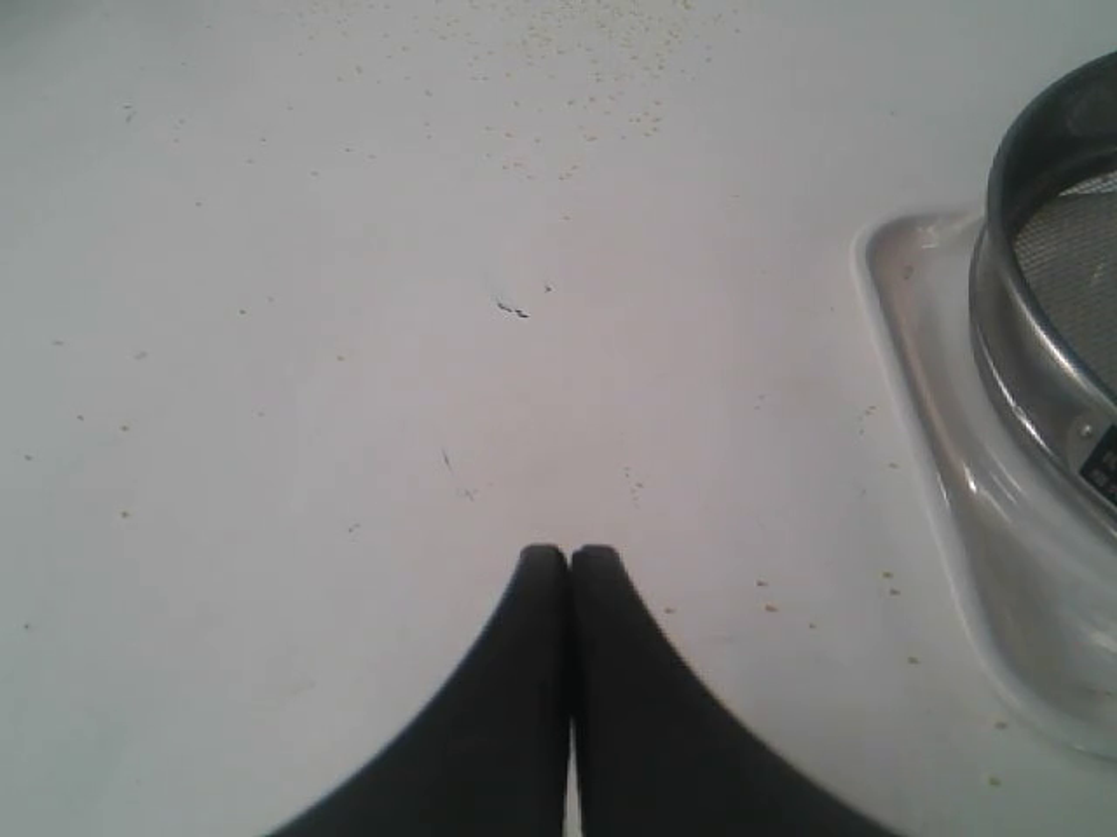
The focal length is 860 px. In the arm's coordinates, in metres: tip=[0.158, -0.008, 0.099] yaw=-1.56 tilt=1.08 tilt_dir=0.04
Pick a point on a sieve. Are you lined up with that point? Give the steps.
Sieve: at (1044, 253)
Where the gripper would land if lowered vertically: (585, 821)
Gap right in the image ≈ 0.161 m
Gap up in the image ≈ 0.172 m
Image right, in the arm's axes = (cos(yaw), sin(yaw)) = (cos(-1.56), sin(-1.56)) = (0.011, -1.000)
Image up, in the arm's axes = (-sin(yaw), cos(yaw)) = (1.000, 0.011)
Move = gap right × image right + gap up × image up = 0.161 × (0.011, -1.000) + 0.172 × (1.000, 0.011) = (0.174, -0.159) m
New position = tip + move = (0.158, -0.008) + (0.174, -0.159) = (0.332, -0.167) m
Distance to move = √(0.174² + (-0.159)²) = 0.236 m
Lined up (within 0.02 m)? 0.236 ≥ 0.02, so no
